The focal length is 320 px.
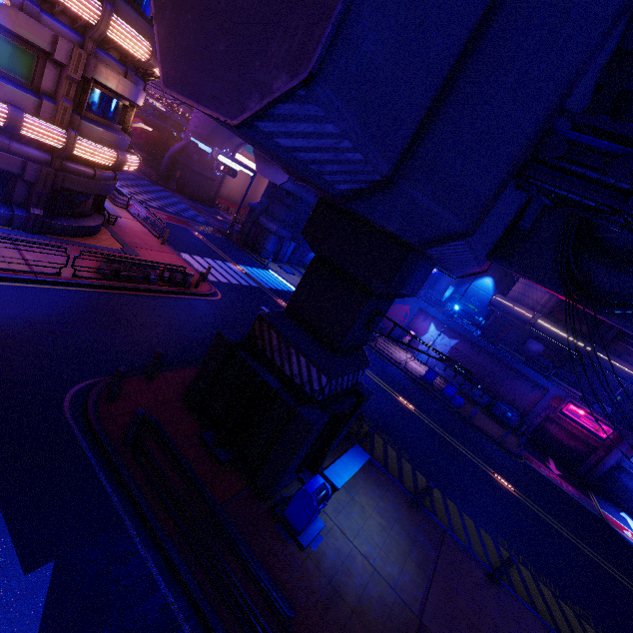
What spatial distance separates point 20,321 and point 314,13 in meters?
11.5

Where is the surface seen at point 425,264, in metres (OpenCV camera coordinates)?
(2.93, -1.41, 8.54)

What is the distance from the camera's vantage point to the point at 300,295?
927 centimetres

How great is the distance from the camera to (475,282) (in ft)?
148

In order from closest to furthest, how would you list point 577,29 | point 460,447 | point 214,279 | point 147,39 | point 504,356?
point 577,29 < point 147,39 < point 460,447 < point 214,279 < point 504,356

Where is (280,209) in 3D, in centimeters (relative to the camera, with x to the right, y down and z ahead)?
(-379, -1123, 3338)

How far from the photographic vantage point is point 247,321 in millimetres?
18156

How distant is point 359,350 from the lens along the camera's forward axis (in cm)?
1003

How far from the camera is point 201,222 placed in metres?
34.7

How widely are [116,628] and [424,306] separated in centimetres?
2879

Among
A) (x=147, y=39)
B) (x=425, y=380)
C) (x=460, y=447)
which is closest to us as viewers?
(x=147, y=39)

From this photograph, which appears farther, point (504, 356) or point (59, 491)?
point (504, 356)

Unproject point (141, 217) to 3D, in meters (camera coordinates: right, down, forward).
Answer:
(-13.81, -7.84, 25.23)

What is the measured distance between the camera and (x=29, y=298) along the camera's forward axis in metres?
10.9

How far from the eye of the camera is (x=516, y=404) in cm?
2643

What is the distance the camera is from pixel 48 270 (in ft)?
40.9

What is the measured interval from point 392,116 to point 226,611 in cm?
900

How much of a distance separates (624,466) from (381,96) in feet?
105

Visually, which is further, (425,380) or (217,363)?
(425,380)

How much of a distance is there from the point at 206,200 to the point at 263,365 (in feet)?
147

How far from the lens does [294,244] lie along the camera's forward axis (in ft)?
118

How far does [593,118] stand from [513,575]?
13.8 metres
